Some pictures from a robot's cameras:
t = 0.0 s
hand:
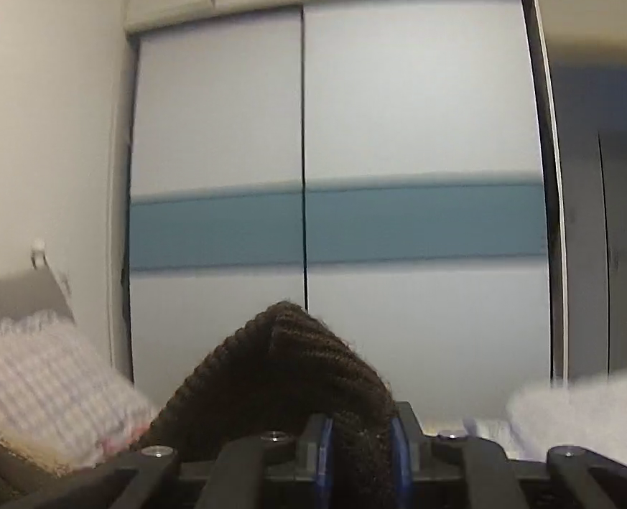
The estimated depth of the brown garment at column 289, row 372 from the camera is 0.13 m.
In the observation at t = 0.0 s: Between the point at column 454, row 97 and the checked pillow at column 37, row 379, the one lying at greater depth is the point at column 454, row 97.
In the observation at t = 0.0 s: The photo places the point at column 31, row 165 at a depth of 1.62 m.
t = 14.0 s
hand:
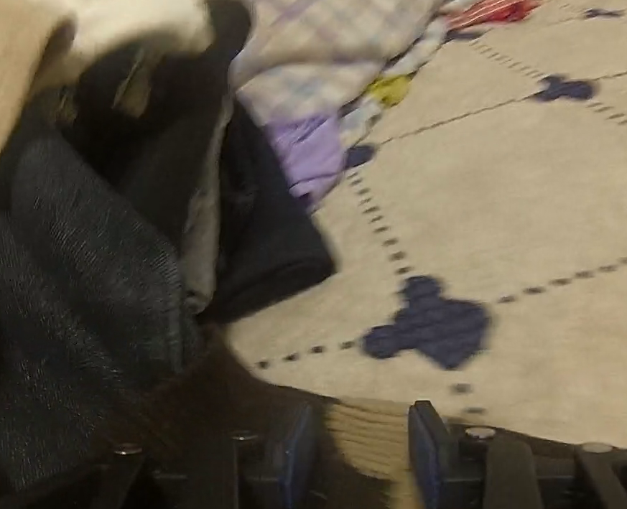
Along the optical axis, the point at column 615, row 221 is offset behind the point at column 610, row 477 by 0.19 m.
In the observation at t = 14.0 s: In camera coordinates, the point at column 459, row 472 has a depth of 0.09 m.
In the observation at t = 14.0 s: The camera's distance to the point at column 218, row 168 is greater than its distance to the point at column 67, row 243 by 0.15 m.
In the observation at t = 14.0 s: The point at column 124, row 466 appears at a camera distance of 0.08 m.
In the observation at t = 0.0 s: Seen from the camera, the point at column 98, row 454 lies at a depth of 1.08 m.
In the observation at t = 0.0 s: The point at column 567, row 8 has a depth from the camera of 2.17 m.
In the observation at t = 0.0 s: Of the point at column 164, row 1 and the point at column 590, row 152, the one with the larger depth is the point at column 590, row 152.
